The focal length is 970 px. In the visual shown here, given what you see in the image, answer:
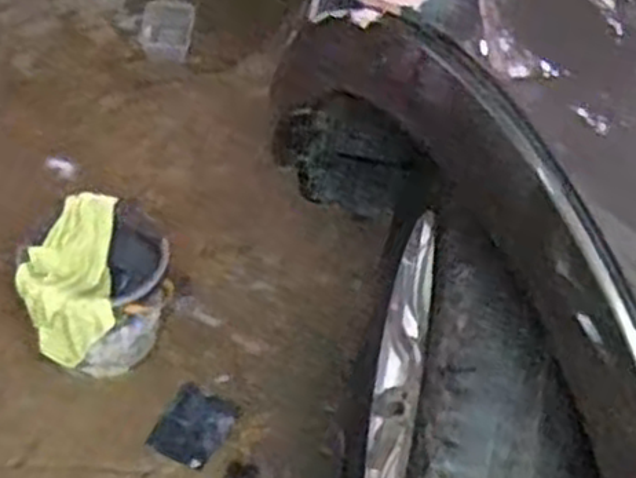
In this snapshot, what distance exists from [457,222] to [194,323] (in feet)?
3.20

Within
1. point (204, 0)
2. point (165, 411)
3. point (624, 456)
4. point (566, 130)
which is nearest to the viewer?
point (624, 456)

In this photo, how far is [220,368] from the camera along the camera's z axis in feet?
5.80

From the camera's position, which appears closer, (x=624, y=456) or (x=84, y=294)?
(x=624, y=456)

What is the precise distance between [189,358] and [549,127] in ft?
2.78

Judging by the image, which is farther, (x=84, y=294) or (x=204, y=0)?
(x=204, y=0)

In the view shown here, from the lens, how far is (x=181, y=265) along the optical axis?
2.04m

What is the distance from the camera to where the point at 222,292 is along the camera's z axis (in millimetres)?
1999

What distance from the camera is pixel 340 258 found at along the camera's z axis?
2006 millimetres

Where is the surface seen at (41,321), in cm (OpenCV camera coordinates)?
(-43.0, 13.0, 155.0)

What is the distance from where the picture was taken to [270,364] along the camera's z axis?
1.79 meters

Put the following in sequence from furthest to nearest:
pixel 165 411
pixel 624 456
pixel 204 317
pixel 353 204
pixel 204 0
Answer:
1. pixel 204 0
2. pixel 204 317
3. pixel 165 411
4. pixel 353 204
5. pixel 624 456

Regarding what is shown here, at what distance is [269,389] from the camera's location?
5.662 feet

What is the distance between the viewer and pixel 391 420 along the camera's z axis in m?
1.45

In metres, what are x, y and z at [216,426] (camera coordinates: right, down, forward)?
(-0.174, 0.325, 1.684)

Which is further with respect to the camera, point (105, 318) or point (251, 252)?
point (251, 252)

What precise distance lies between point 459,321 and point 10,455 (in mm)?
951

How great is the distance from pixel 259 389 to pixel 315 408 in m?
0.11

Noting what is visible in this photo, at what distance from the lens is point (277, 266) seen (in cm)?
200.1

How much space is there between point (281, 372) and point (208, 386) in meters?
0.13

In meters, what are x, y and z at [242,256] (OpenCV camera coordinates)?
(-0.153, 0.037, 2.004)

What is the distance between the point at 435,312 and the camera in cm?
103.0

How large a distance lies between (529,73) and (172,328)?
0.93 m
